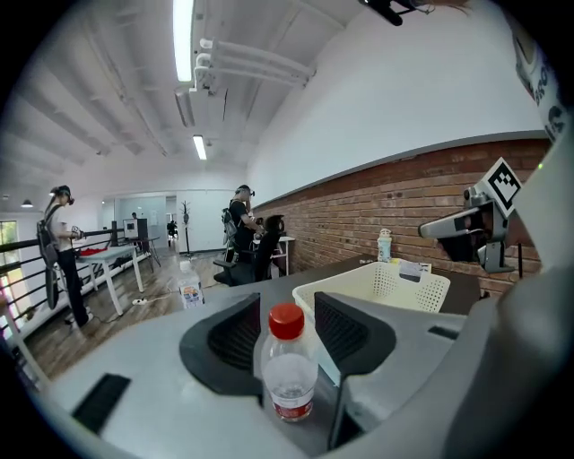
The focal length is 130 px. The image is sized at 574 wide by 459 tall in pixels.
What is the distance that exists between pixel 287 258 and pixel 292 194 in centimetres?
99.0

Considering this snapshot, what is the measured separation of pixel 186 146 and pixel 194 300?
4899 mm

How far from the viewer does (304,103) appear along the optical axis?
1.340 m

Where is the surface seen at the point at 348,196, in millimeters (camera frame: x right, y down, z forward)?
(538, -280, 1139)

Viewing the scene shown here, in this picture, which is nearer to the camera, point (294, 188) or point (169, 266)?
point (294, 188)

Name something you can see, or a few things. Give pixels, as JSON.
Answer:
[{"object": "bottle", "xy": [287, 381]}]

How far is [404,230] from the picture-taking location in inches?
28.60

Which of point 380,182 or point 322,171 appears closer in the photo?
point 380,182

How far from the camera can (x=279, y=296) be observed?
1.691 ft

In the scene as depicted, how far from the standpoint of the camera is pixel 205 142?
265.3 cm

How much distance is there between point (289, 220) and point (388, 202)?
155.0 centimetres

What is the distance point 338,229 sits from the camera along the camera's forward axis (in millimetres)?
1270

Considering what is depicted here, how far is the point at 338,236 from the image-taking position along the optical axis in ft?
4.182

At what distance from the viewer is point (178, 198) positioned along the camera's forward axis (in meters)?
3.662

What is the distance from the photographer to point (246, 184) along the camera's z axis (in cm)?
472.2

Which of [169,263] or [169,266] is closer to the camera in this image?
[169,266]

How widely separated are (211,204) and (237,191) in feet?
9.701

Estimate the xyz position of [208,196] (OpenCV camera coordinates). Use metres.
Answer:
(-2.678, -1.053, 4.120)
